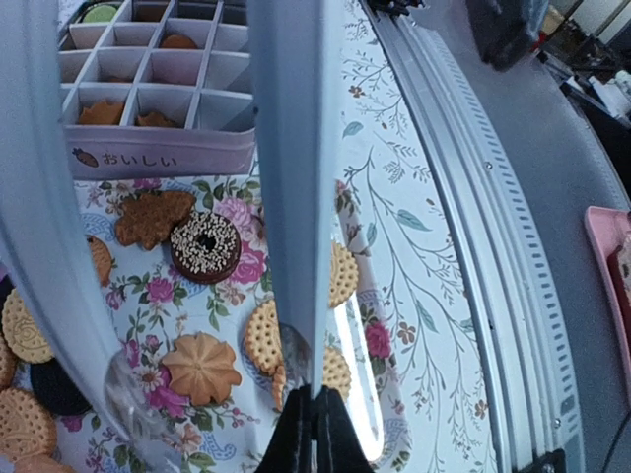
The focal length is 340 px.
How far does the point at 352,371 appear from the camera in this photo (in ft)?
0.660

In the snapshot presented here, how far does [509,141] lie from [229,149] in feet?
1.177

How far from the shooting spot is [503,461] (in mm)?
199

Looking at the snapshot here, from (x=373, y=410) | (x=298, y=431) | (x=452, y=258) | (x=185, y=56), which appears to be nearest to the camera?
(x=298, y=431)

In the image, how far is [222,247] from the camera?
196 mm

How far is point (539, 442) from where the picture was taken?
0.212m

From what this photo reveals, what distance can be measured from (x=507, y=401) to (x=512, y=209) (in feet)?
0.647

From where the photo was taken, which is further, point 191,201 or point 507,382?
point 507,382

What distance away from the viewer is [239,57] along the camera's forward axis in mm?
227

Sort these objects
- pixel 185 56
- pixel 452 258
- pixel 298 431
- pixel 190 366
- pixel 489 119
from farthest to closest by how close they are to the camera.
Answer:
pixel 489 119 → pixel 452 258 → pixel 185 56 → pixel 190 366 → pixel 298 431

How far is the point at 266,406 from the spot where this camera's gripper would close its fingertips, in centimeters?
10.2

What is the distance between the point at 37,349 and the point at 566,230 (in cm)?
51.5

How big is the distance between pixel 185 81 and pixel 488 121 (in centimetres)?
35.7

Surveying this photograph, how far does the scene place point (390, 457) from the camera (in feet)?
0.579

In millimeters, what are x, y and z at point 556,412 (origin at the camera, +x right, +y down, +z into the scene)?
(232, 171, 229)

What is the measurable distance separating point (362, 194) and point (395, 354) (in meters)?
0.126

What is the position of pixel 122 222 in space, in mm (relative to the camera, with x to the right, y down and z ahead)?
(-119, -6, 188)

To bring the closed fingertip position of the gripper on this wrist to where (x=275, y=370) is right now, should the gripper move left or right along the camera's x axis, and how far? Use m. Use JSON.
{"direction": "left", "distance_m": 0.021}

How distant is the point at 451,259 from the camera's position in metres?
0.265

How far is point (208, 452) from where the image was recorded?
6.16 inches

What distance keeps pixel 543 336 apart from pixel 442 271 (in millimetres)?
136

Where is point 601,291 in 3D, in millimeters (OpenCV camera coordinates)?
(374, 76, 319)

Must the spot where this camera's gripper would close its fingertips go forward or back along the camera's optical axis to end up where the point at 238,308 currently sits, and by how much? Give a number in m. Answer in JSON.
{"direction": "forward", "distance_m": 0.105}

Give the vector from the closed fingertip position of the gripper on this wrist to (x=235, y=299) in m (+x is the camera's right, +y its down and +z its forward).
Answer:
(-0.048, -0.011, 0.107)

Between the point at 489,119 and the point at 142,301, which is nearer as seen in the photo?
the point at 142,301

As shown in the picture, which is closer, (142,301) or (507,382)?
(142,301)

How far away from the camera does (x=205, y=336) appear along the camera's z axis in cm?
17.8
